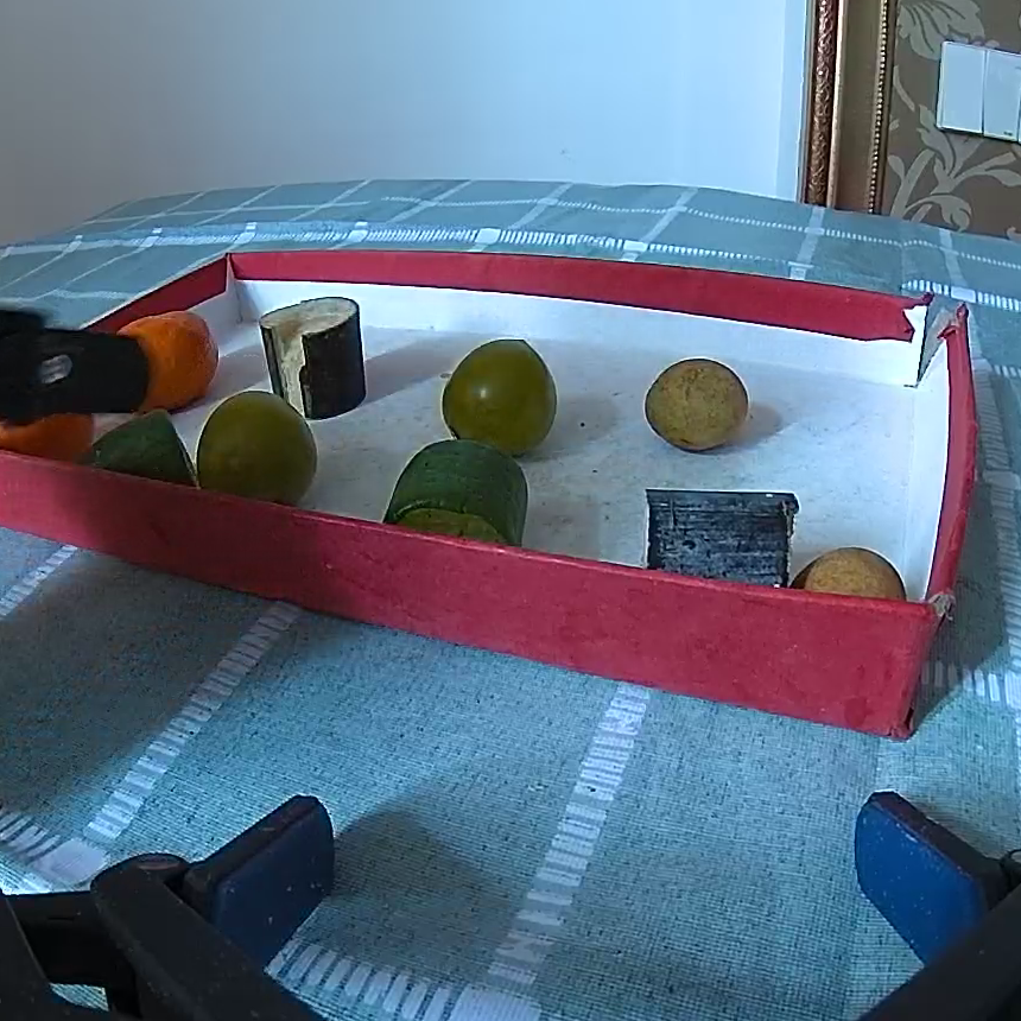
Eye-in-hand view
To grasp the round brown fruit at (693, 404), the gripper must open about 3 centimeters.
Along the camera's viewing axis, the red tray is 17 centimeters out.
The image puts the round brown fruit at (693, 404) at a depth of 26 centimeters.
